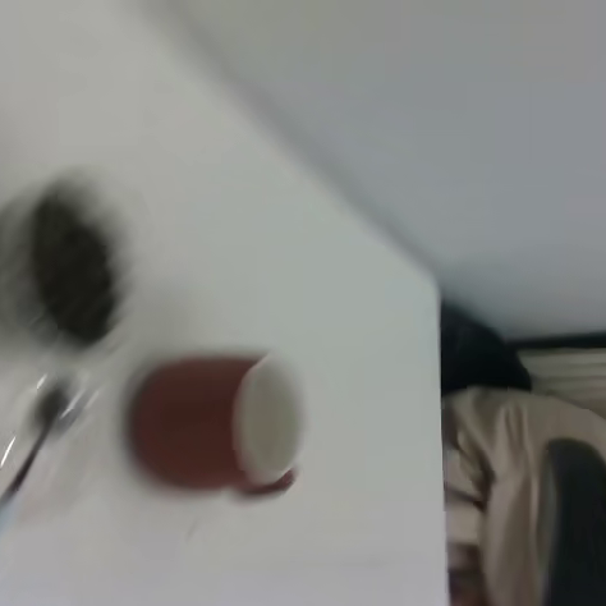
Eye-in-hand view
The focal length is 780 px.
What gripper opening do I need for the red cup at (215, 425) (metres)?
0.109 m wide.
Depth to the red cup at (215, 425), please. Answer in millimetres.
469 mm.
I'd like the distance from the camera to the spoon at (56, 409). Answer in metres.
I'd estimate 0.440 m.
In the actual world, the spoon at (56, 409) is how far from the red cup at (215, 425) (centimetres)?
Looks like 8.7 cm.
